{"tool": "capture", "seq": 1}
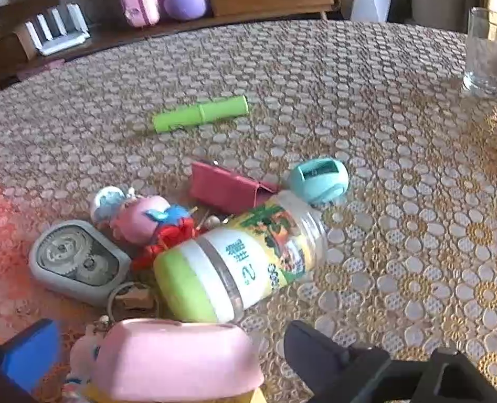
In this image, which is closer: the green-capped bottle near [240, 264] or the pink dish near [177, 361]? The pink dish
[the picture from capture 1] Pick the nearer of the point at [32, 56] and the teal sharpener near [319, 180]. The teal sharpener near [319, 180]
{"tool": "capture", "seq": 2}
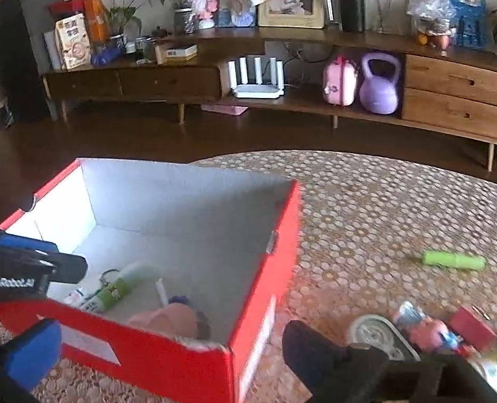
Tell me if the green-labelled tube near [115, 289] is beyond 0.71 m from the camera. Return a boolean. False
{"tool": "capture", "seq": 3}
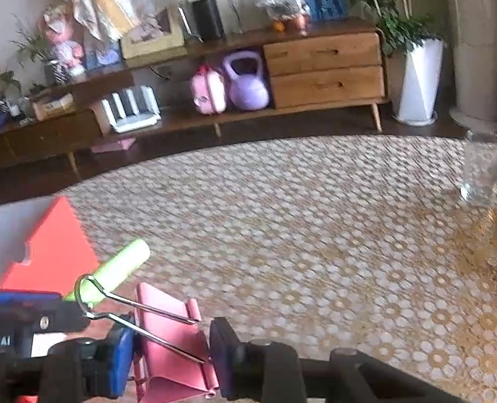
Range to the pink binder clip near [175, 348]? Approx. 0.125 m
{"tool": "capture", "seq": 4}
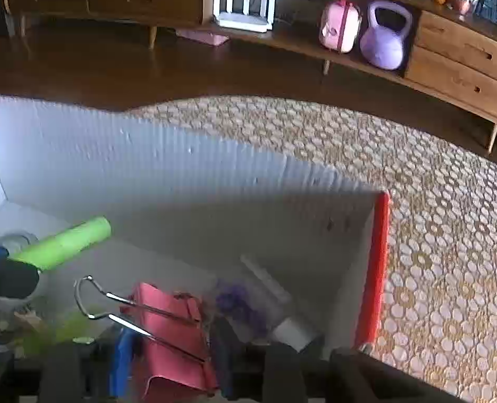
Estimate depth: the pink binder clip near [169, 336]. Approx. 0.130 m
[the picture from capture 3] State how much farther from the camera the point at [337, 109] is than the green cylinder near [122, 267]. Approx. 1.714 m
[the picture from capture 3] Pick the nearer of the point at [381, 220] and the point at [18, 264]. The point at [18, 264]
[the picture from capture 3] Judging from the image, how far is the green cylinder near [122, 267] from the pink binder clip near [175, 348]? Approx. 0.122 m
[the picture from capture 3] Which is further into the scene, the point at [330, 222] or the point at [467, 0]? The point at [467, 0]
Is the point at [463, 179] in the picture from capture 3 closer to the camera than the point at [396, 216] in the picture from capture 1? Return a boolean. False
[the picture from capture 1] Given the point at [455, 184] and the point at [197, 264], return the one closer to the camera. The point at [197, 264]
